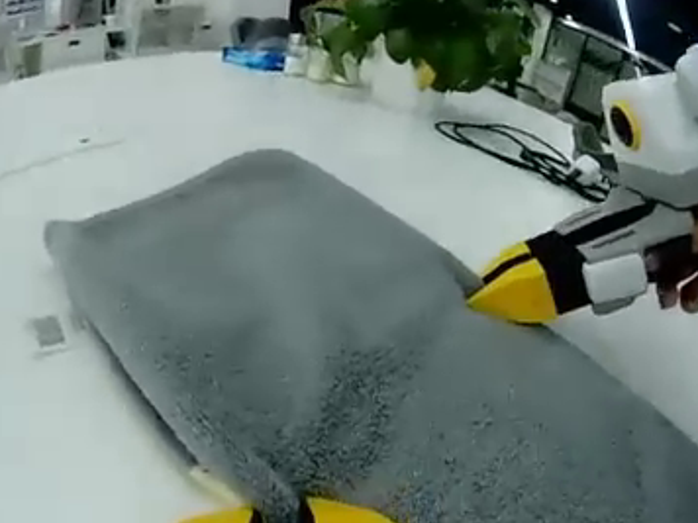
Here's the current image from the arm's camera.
Query: How far off is the towel at [351, 371] from whoever took this picture?
Result: 147 mm
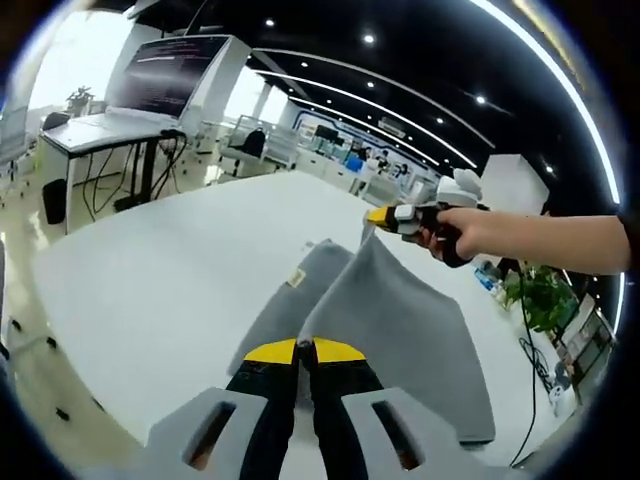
Query: How far off is the small label at [296, 279] from whoever took this picture?
Result: 291 mm
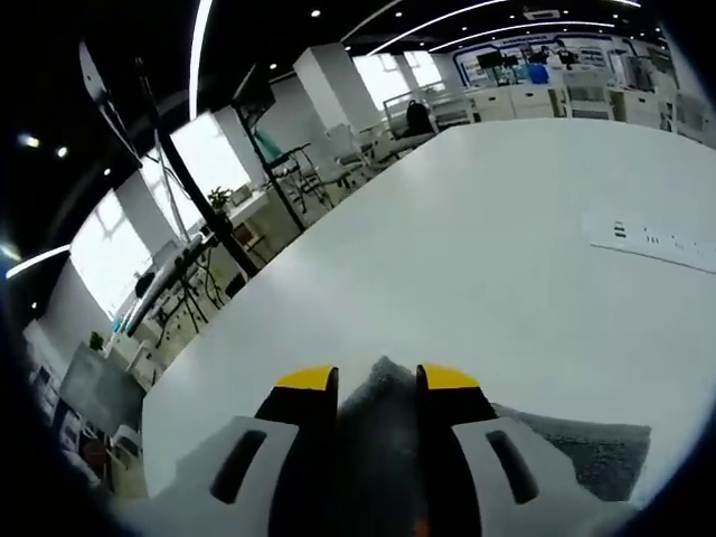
Query: How far off is the point at [335, 291] from whoever took this picture?
Result: 262 mm
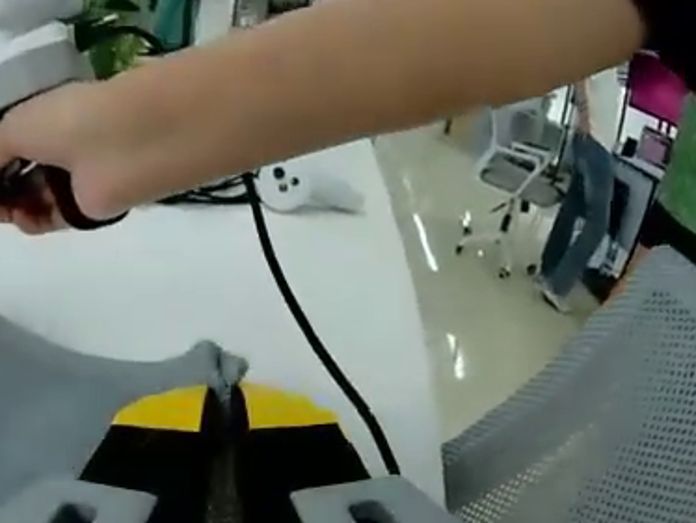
Query: How far off is the white table at [142, 295] from whoever took this picture?
Result: 275 mm
